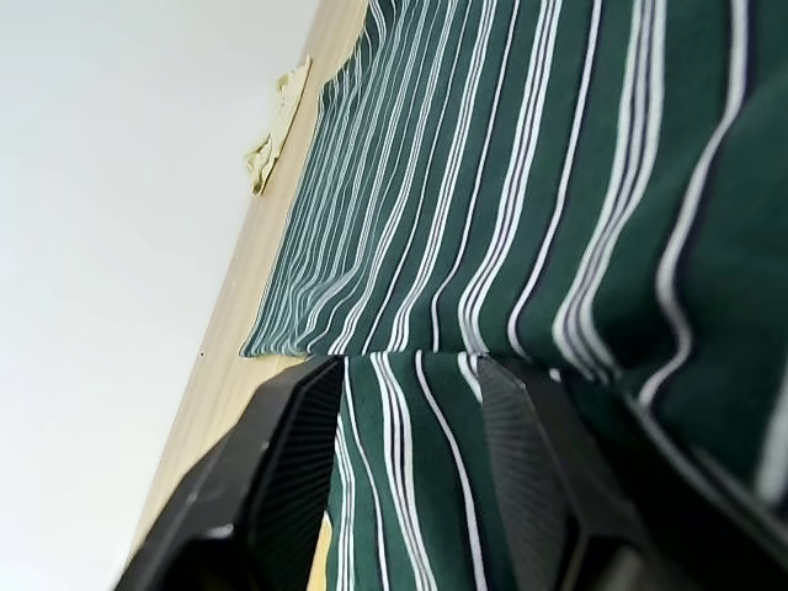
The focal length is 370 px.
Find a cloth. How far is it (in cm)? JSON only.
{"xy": [264, 156], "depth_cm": 64.2}
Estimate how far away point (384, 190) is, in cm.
23.3
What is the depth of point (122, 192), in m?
0.59
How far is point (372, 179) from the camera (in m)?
0.26
